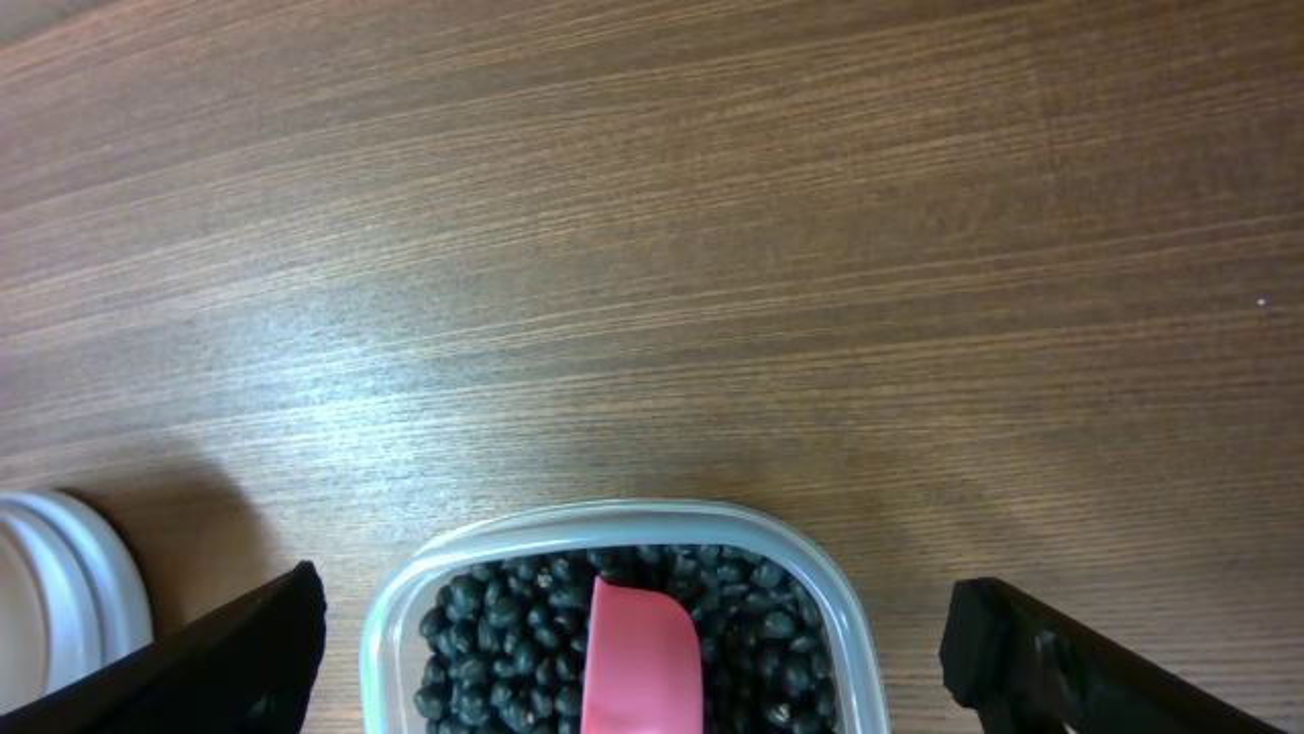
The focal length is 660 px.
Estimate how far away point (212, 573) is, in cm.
32.1
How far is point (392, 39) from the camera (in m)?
0.30
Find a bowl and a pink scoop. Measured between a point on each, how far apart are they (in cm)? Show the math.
Bowl: pixel (622, 520), depth ~ 19.7 cm
Pink scoop: pixel (644, 653), depth ~ 19.3 cm
Gap across the image ~ 3.9 cm
Depth gap = 19.7 - 19.3 = 0.4 cm
Straight-line distance = sqrt(gap across the image**2 + depth gap**2) = sqrt(3.9**2 + 0.4**2) = 3.9 cm
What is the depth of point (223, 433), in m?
0.32
